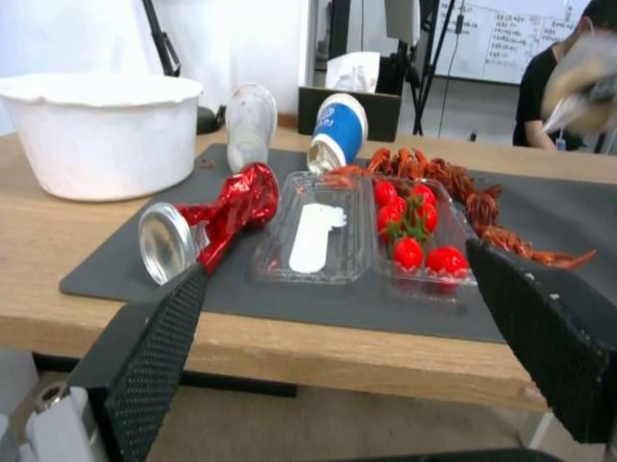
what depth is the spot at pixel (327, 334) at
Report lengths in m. About 0.243m from the camera.
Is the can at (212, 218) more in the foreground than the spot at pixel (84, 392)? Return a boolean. False
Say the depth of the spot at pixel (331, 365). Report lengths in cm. That's 22.9cm.
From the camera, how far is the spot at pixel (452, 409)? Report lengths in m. The spot at pixel (452, 409) sits about 1.145m away.
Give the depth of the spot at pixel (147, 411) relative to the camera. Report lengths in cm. Somewhere near 7.7cm.
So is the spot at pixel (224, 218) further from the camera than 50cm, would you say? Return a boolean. False
